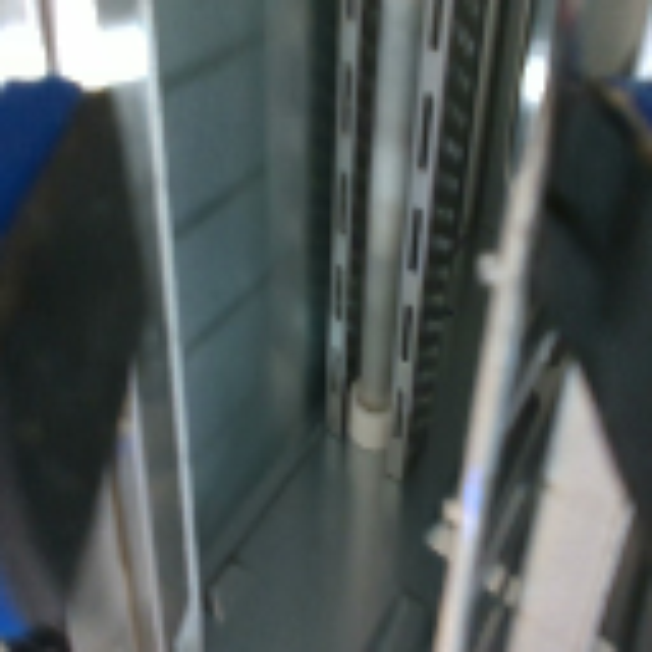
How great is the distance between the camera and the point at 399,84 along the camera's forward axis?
0.176m

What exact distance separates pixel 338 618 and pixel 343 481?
40 millimetres

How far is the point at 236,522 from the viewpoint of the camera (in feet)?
0.657

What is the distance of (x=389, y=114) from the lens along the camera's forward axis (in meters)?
0.181

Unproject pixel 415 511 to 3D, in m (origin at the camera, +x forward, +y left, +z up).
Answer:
(0.205, -0.029, -0.046)

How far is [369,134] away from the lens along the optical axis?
0.188m

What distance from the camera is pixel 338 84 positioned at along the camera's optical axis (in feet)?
0.607

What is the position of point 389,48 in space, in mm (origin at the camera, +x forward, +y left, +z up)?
(175, -17, 57)

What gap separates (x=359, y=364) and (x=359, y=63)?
77 millimetres

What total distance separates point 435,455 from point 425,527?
2.5 centimetres

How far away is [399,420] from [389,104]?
77 millimetres

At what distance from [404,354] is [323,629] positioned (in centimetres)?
6.7

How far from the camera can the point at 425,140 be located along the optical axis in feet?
0.573

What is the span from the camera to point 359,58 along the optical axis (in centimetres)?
17.9

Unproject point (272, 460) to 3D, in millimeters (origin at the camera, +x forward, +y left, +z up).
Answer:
(213, 18, -35)

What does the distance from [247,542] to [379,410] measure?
0.184ft

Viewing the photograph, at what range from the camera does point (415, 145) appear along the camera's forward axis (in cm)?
17.6

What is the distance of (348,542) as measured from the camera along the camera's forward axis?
0.199m
